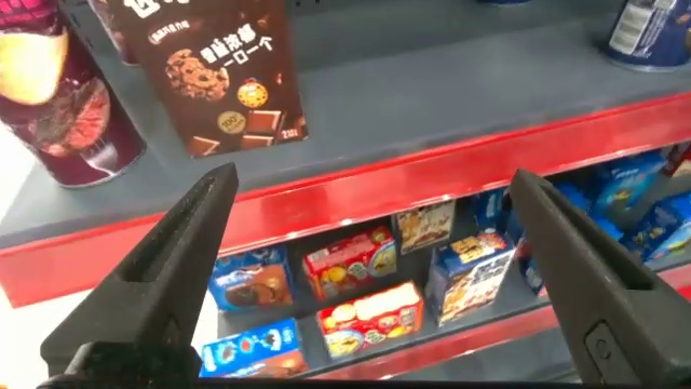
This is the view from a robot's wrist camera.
1. Range to the spot at (391, 235)? (Unit: mm) Roughly is fine.
583
2. Is it the spot at (192, 82) or the spot at (267, 318) that's farther from the camera?
spot at (267, 318)
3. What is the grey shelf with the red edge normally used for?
It is used for storing and displaying products.
4. What distance separates the shelf at (432, 92) from the camera? (Unit: mm) Roughly is fine.
302
5. What's the as-the-crow-flies distance from the spot at (391, 235) to the spot at (627, 313)? (Unit: mm) Roughly is fine.
513
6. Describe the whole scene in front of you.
You are facing store-style shelves with grey surfaces and red front edges. The upper shelf holds a brown cookie box and some cylindrical containers, while the lower shelf has small red and blue packages. Two dark gripper fingers reach in from the bottom of the view.
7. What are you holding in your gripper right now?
Nothing, the gripper is empty.
